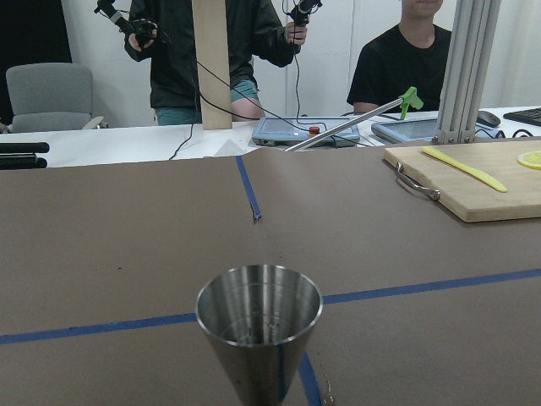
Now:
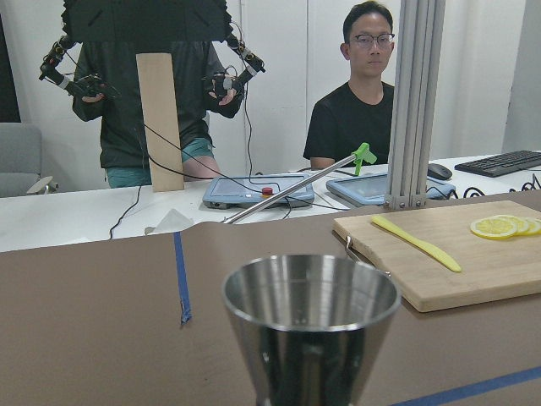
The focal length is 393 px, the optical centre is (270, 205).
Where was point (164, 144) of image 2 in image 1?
[216, 82]
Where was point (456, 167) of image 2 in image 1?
[504, 116]
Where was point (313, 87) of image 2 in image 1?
[358, 34]
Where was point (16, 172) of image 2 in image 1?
[70, 112]
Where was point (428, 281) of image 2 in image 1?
[475, 197]
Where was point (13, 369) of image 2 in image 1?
[122, 243]
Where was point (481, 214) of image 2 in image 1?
[529, 149]
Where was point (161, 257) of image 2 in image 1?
[228, 174]
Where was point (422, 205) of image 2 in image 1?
[470, 141]
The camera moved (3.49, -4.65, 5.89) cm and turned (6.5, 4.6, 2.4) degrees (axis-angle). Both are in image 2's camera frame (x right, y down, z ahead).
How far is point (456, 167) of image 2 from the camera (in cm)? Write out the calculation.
Same point in image 1: (504, 116)
Lens distortion: small
Without the rotation = (504, 116) rotated by (-6.5, -4.6, -2.4) degrees = (456, 156)
Disparity in y = 156 - 167 = -11 px
Pixels from centre = 156 - 205 = -49 px
Depth = (focal length * move down - pixels from centre * move ahead) / disparity = (393 * (-4.65) - (-49) * 5.89) / (-11) = (-1827.45 - (-288.61)) / (-11) = -1538.84 / (-11) = 139.9 cm
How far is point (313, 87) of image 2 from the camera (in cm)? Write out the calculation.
Same point in image 1: (358, 34)
Lens distortion: small
Without the rotation = (358, 34) rotated by (-6.5, -4.6, -2.4) degrees = (317, 84)
Disparity in x = 317 - 313 = 4 px, too small to triangulate
Estimated depth ~ 258.9 cm
